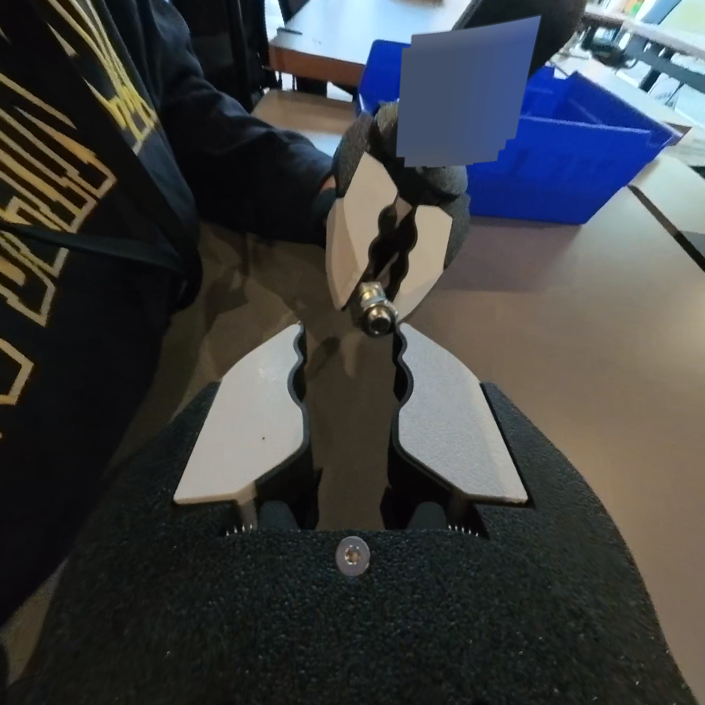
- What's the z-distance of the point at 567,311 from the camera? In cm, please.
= 28.0
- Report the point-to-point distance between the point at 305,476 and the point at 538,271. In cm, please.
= 33.5
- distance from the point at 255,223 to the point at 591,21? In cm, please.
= 426.4
